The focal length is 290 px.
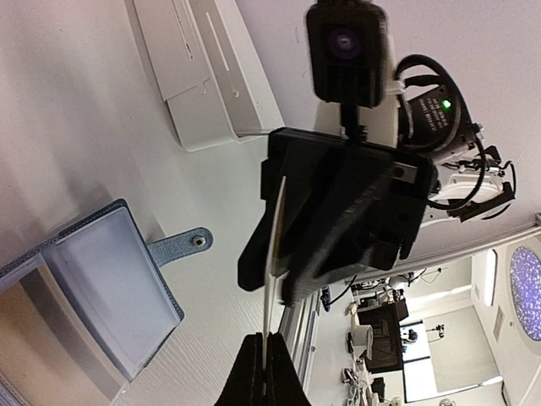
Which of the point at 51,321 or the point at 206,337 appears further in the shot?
the point at 206,337

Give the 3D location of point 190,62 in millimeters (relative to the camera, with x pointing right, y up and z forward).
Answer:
(-68, 128, 245)

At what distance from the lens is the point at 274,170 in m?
0.168

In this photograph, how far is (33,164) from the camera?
132 millimetres

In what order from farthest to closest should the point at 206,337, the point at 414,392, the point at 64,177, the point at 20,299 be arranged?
the point at 414,392 → the point at 206,337 → the point at 64,177 → the point at 20,299

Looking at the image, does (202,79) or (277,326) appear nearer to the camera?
(202,79)

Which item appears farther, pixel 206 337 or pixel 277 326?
pixel 277 326

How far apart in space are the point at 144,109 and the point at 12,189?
0.148 meters

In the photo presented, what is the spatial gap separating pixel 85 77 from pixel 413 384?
5.636 metres

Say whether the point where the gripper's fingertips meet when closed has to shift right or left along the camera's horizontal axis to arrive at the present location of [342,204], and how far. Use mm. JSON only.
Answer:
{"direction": "right", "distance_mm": 33}

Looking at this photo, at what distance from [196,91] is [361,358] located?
0.914 metres

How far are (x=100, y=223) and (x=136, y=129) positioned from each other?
0.327 ft

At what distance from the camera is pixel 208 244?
0.227 m

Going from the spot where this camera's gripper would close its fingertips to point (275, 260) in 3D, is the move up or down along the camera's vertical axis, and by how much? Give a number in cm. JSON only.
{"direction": "up", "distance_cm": 3.0}

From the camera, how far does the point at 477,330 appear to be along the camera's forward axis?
3975 millimetres

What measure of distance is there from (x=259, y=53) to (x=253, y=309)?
627 millimetres

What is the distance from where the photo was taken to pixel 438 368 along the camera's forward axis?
3818 mm

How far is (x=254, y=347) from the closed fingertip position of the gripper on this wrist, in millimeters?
13

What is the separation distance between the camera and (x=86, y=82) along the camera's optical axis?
18.0 centimetres

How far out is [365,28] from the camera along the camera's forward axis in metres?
0.099

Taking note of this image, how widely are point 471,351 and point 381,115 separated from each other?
5858mm

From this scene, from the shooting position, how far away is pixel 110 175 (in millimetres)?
189

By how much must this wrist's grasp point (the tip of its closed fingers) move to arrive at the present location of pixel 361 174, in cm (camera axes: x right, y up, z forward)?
(4.4, 6.3, 3.0)

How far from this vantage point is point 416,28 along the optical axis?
0.570 metres

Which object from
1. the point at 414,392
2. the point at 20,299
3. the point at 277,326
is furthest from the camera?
the point at 414,392

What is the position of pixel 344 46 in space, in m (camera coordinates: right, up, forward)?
(0.035, 0.064, 0.107)

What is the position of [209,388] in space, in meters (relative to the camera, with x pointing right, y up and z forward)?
(-0.048, -0.171, 0.218)
